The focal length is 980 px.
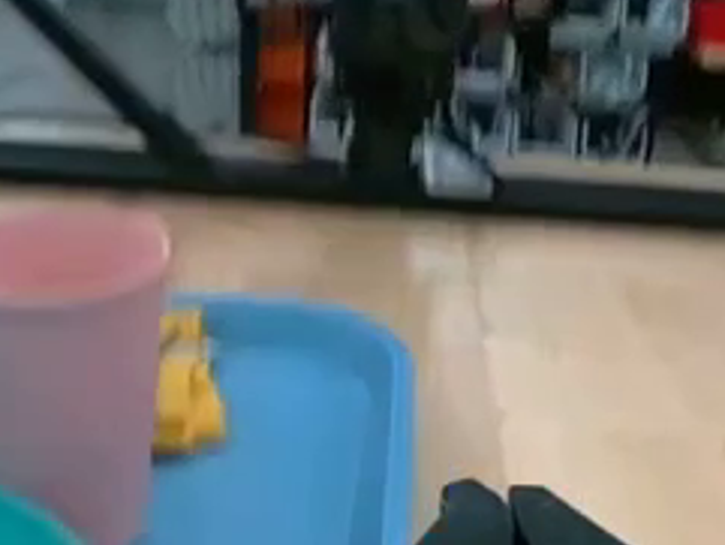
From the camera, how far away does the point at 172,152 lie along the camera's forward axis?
2.478 ft

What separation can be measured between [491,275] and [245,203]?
0.212m

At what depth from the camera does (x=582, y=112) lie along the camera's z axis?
2299 millimetres

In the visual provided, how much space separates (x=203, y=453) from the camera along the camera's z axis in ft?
1.395

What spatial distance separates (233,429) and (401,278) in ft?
0.689

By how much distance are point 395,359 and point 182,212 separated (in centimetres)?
29.9

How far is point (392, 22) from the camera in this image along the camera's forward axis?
530 millimetres

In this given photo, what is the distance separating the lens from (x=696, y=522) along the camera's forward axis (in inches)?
15.53

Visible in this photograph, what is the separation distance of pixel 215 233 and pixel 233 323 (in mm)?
174

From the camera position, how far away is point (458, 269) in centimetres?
64.1

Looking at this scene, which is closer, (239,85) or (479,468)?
(479,468)

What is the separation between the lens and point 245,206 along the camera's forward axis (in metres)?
0.743

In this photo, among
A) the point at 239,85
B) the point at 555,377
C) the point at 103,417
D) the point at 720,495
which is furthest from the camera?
the point at 239,85

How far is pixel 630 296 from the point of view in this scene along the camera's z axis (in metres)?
0.618

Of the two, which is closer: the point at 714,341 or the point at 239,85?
the point at 714,341

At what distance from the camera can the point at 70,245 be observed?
369 millimetres

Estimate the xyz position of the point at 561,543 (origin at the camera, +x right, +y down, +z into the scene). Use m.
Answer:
(0.018, 0.024, 0.084)

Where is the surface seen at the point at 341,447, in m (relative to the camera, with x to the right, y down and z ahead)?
(-0.009, 0.079, 0.434)

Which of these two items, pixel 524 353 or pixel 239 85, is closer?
pixel 524 353

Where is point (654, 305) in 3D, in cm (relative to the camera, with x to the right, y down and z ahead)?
(18.3, 2.1, 60.4)

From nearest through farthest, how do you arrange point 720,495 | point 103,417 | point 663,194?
1. point 103,417
2. point 720,495
3. point 663,194

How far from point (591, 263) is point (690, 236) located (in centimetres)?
11.2

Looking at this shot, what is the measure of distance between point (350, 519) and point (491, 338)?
19.3 cm
